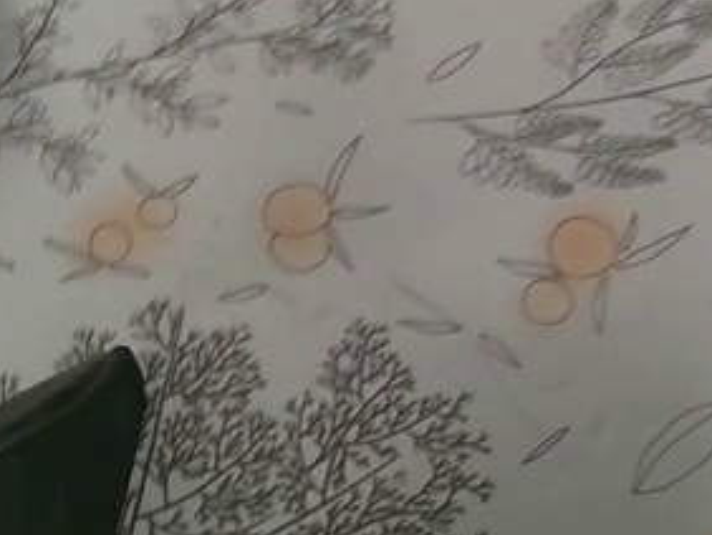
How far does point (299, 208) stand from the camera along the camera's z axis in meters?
0.17

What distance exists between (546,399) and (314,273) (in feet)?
0.14

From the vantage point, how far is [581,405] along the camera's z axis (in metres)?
0.16

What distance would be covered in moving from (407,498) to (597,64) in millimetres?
80

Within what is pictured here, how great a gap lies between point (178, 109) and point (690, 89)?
8.8 cm

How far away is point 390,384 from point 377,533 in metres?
0.02

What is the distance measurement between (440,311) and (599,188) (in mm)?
35

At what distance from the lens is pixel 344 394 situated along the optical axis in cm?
16.1

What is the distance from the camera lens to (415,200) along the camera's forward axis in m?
0.17

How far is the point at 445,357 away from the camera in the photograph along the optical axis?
16.1cm

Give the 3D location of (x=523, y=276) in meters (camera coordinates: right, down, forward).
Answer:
(0.028, 0.001, 0.163)

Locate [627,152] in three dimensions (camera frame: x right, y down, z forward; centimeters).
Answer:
(4.7, -2.0, 16.7)

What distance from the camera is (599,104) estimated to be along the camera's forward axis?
16.8cm

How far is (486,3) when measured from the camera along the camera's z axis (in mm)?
172

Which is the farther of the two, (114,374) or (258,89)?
(258,89)

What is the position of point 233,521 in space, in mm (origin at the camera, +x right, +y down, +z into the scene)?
(-19, 40, 158)

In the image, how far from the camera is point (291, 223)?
166mm

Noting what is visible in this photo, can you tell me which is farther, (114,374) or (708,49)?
(708,49)

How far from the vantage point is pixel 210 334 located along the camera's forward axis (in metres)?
0.16

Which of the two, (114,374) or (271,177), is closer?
(114,374)

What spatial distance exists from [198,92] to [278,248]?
30mm
